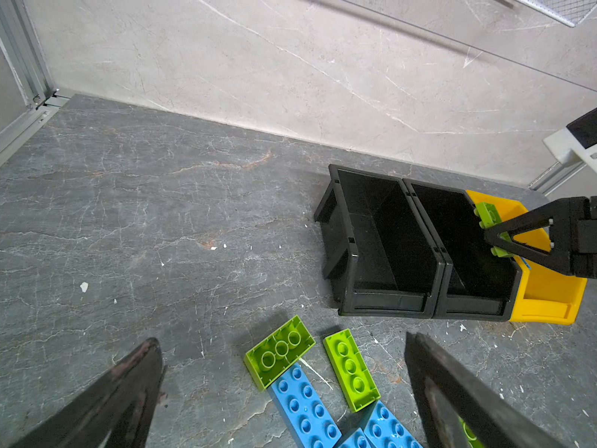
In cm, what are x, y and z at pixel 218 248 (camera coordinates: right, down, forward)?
(-10.2, 2.8, 31.4)

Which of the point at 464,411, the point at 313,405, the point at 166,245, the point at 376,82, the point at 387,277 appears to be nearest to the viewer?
the point at 464,411

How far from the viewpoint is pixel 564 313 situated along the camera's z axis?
377 millimetres

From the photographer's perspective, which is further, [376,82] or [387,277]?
[376,82]

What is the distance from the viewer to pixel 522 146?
645 mm

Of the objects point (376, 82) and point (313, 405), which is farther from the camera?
point (376, 82)

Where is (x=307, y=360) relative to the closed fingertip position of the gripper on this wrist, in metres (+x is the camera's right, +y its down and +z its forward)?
(0.013, 0.086, 0.172)

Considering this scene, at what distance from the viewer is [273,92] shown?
477 millimetres

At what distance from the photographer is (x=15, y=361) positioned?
19.9 centimetres

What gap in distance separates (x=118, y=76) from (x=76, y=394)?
1.515ft

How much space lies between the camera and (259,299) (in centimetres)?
29.1

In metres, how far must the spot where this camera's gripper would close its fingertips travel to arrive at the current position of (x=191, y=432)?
0.178

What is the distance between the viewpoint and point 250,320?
0.274 m

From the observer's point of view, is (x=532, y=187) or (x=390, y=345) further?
(x=532, y=187)

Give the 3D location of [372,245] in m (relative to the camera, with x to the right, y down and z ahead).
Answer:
(0.113, 0.029, 0.392)

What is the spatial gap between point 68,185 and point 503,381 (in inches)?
22.96

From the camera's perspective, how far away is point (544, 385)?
338 mm

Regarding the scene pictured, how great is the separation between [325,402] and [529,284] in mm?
391

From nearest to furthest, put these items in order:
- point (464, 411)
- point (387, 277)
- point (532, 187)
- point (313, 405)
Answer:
1. point (464, 411)
2. point (313, 405)
3. point (387, 277)
4. point (532, 187)

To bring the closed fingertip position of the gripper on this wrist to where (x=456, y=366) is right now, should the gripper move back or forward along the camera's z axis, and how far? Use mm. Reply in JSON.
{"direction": "back", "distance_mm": 22}

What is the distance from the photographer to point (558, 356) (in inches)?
14.75

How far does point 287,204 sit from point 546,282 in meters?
0.410

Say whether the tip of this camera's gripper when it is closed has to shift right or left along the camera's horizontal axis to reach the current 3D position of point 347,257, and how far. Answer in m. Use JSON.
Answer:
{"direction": "right", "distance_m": 0.059}

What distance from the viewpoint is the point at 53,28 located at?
37.1 centimetres

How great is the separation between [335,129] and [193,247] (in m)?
0.392

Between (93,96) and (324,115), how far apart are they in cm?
42.7

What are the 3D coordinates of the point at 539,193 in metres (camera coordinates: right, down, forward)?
(0.657, -0.080, 0.712)
